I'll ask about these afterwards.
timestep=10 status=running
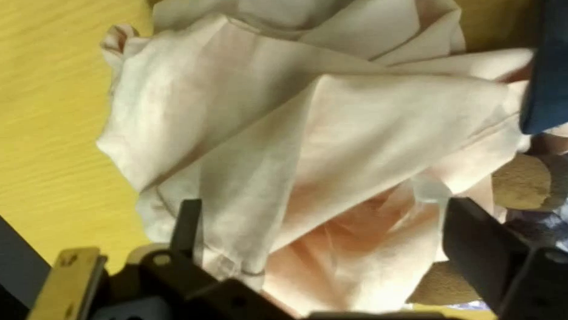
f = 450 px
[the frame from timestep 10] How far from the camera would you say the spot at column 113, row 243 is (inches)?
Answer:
15.3
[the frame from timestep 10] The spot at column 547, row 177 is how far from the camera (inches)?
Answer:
9.0
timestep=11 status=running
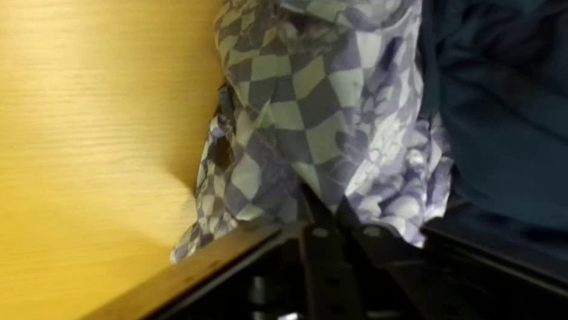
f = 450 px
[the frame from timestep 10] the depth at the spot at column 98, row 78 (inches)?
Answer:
11.2
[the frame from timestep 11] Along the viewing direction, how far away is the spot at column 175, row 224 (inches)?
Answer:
16.0
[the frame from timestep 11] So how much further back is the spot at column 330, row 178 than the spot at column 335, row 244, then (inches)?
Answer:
1.1
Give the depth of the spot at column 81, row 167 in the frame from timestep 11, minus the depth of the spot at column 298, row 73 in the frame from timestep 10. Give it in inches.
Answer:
6.5
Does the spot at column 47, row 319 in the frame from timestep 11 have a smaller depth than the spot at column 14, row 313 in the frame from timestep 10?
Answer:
yes
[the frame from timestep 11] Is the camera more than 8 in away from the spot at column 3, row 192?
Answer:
yes
